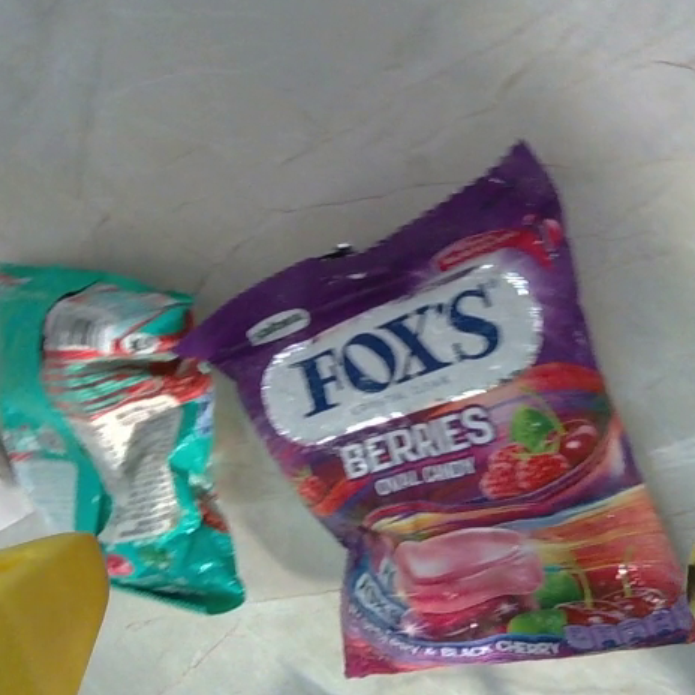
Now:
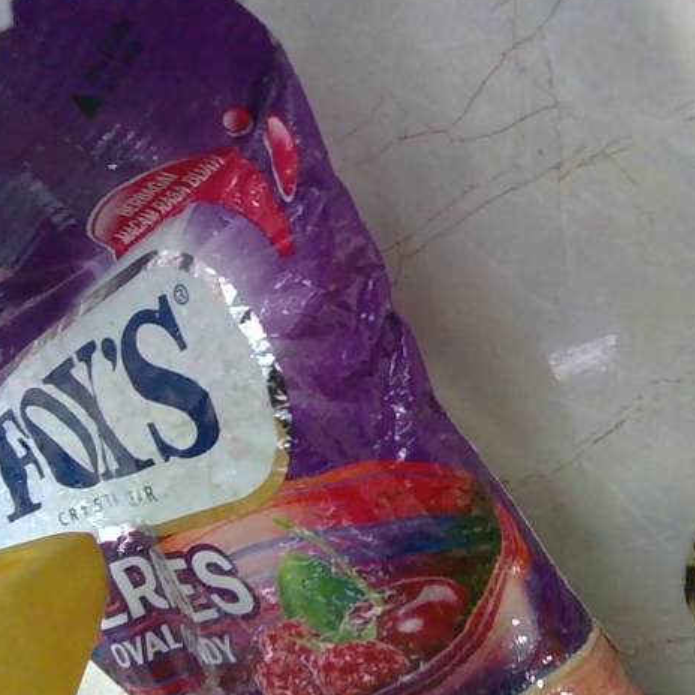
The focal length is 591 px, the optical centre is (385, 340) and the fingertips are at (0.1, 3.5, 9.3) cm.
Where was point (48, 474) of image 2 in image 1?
[347, 385]
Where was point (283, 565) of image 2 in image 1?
[516, 411]
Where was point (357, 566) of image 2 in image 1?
[553, 412]
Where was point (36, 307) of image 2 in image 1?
[369, 293]
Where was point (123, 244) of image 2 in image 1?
[444, 264]
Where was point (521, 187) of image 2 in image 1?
[629, 263]
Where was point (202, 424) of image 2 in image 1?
[492, 341]
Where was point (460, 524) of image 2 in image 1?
[599, 398]
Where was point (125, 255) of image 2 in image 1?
[449, 268]
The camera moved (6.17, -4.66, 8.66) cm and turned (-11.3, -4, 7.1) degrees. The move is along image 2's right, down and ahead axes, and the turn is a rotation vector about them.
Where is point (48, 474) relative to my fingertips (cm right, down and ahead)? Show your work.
In image 1: (347, 385)
Lens distortion: small
Corrected for the turn = (347, 385) rotated by (11.3, 4, -7.1) degrees = (387, 270)
Shift in x = 387 - 48 = 339 px
Pixels from centre = 387 - 385 = 2 px
Depth = (focal length × move right - pixels from centre × move ahead) / shift = (591 × 6.17 - 2 × 8.66) / 339 = (3646.47 - 17.32) / 339 = 3629.15 / 339 = 10.7 cm
Right of the camera = (x - centre x) × depth / focal length = (48 - 385) × 10.7 / 591 = -6.1 cm
Down from the camera = (y - centre y) × depth / focal length = (474 - 340) × 10.7 / 591 = 2.4 cm
From the fingertips = (right, down, depth) - fingertips = (-6.1, 2.4, 10.7) - (0.1, 3.5, 9.3) = (-6.2, -1.1, 1.4) cm
Would closing now pinch that exact spot? no
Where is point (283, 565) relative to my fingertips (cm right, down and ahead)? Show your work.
In image 1: (516, 411)
Lens distortion: small
Corrected for the turn = (516, 411) rotated by (11.3, 4, -7.1) degrees = (561, 275)
Shift in y = 275 - 565 = -290 px
Pixels from centre = 275 - 340 = -65 px
Depth = (focal length × move down - pixels from centre × move ahead) / shift = (591 × (-4.66) - (-65) × 8.66) / (-290) = (-2754.06 - (-562.9)) / (-290) = -2191.16 / (-290) = 7.6 cm
Right of the camera = (x - centre x) × depth / focal length = (283 - 385) × 7.6 / 591 = -1.3 cm
Down from the camera = (y - centre y) × depth / focal length = (565 - 340) × 7.6 / 591 = 2.9 cm
From the fingertips = (right, down, depth) - fingertips = (-1.3, 2.9, 7.6) - (0.1, 3.5, 9.3) = (-1.4, -0.6, -1.7) cm
Would closing now pinch that exact spot? maybe
